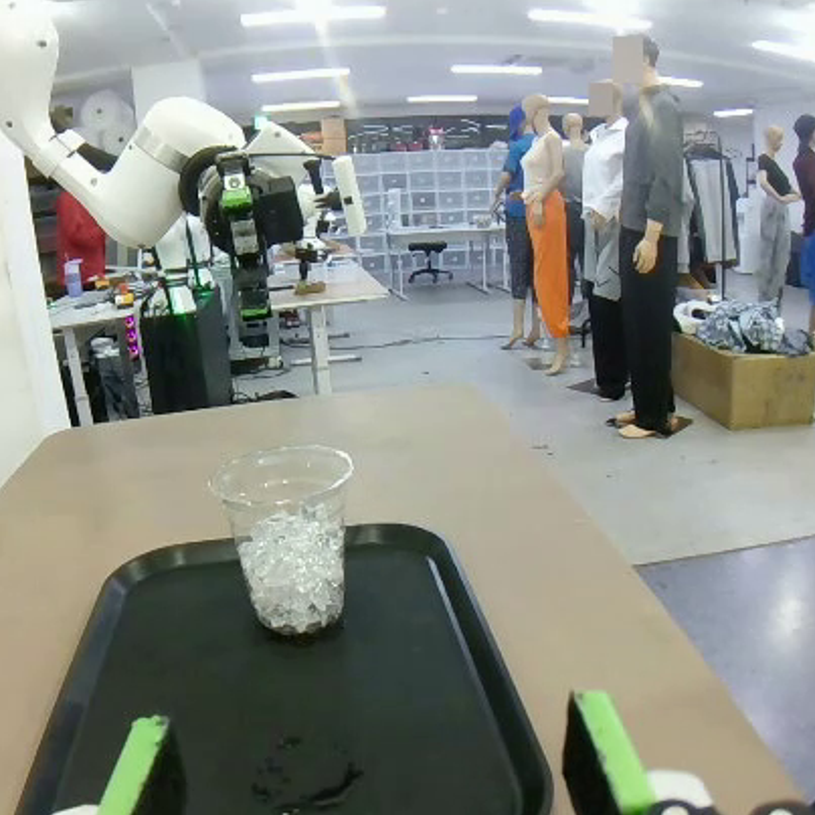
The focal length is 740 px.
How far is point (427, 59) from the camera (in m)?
5.215
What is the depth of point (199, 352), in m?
2.947
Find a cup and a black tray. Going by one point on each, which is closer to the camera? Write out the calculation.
Cup: at (300, 532), depth ≈ 42.7 cm
Black tray: at (367, 761), depth ≈ 35.0 cm
Compare the depths: 35.0 < 42.7
Answer: black tray
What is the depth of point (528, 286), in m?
4.618
